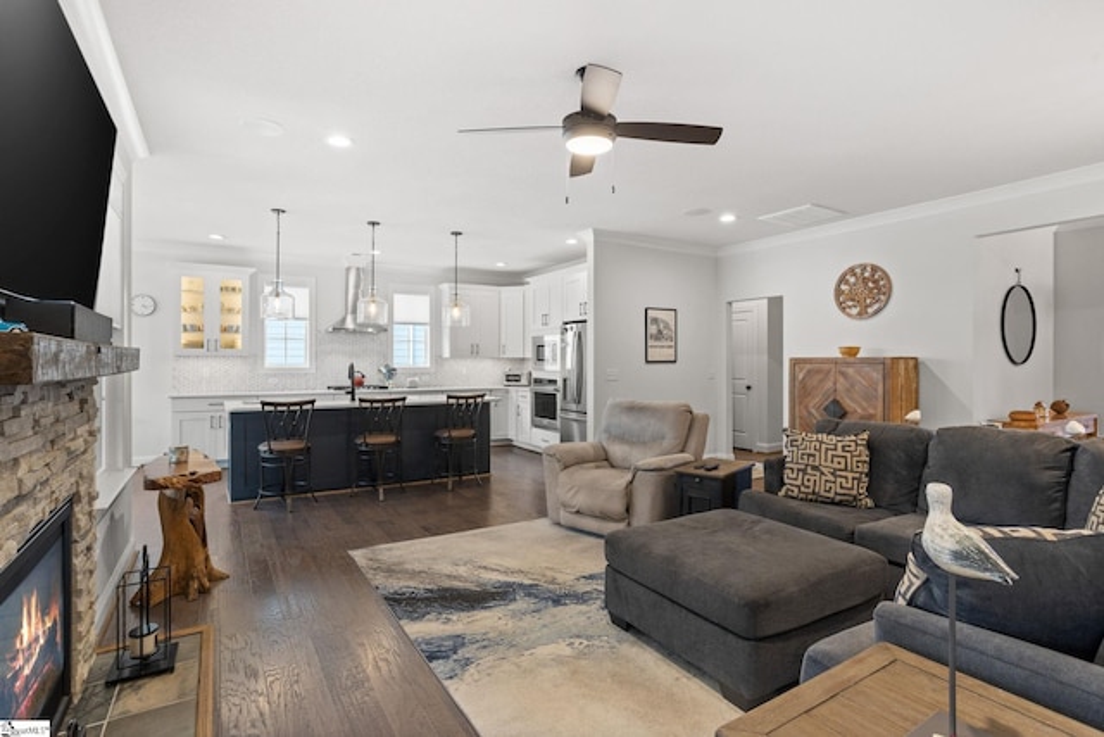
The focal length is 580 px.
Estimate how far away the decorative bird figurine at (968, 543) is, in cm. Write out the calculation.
Edges: (930, 482), (1009, 585)
True size ≈ 23.3 cm
Size in the image = √((1009 - 930)² + (585 - 482)²) = 130 px
Distance = focal length · true size / size in the image = 580 · 23.3 / 130 = 104.0 cm
